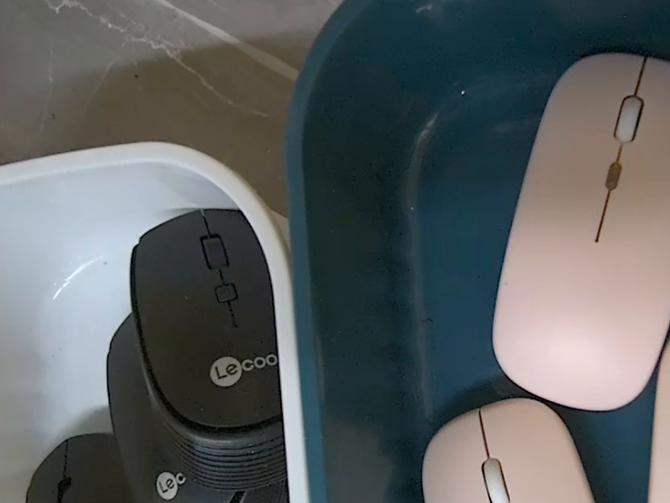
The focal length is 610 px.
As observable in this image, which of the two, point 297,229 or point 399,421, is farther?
point 399,421

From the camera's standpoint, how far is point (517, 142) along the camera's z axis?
0.222m

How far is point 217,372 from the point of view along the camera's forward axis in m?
0.204

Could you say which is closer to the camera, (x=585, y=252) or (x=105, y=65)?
(x=585, y=252)

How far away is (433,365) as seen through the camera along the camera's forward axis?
22.4cm

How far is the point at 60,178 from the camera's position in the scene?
22.4cm

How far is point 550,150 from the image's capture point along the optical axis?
19.6cm

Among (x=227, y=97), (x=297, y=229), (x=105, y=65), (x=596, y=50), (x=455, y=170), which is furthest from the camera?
(x=105, y=65)

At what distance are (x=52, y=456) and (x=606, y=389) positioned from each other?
0.734ft

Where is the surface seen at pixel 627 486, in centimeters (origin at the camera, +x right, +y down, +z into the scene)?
(10.2, 7.6, 19.2)

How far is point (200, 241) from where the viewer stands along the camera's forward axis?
0.768ft

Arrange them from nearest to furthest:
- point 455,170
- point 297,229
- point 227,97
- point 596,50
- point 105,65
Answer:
1. point 297,229
2. point 596,50
3. point 455,170
4. point 227,97
5. point 105,65

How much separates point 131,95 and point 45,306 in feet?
0.302

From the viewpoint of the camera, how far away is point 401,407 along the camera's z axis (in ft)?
0.711

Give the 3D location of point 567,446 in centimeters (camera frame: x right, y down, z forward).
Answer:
(7.8, 6.0, 19.0)

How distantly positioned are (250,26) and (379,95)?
0.294ft

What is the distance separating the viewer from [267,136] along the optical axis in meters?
0.266

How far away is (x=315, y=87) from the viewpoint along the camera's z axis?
0.605 feet

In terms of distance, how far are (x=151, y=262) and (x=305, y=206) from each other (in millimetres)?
75

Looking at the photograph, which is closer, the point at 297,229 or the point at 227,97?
the point at 297,229

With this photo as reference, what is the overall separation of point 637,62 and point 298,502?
0.550 ft

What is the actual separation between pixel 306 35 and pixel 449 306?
4.68 inches

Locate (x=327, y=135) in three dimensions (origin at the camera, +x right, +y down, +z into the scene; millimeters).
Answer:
(0, -32, 193)
